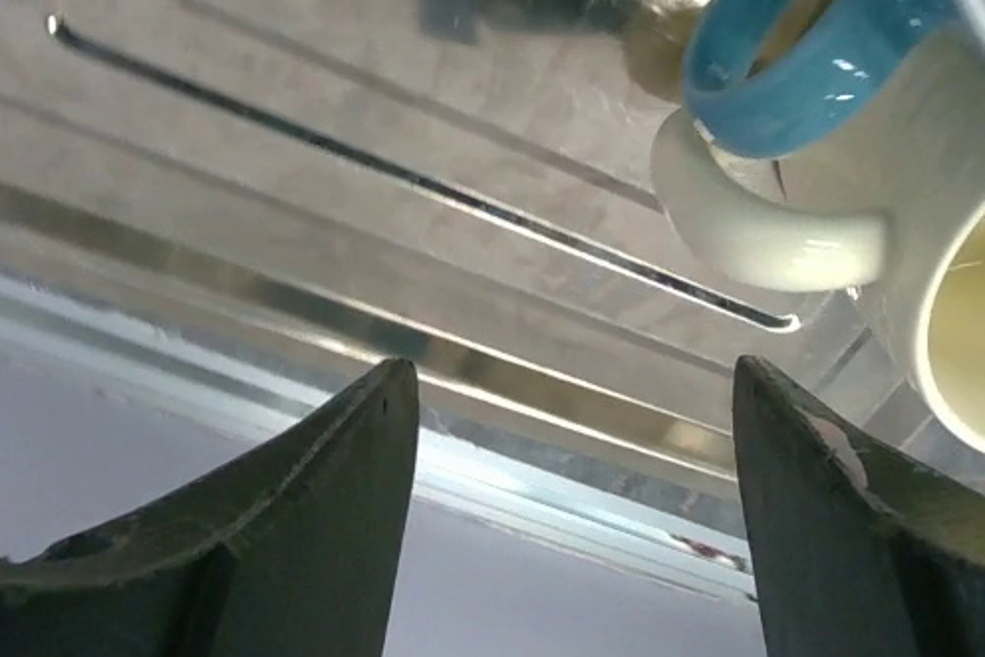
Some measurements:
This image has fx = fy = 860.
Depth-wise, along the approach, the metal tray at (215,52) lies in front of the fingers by 9 centimetres.
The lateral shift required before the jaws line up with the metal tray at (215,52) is 9 centimetres left.
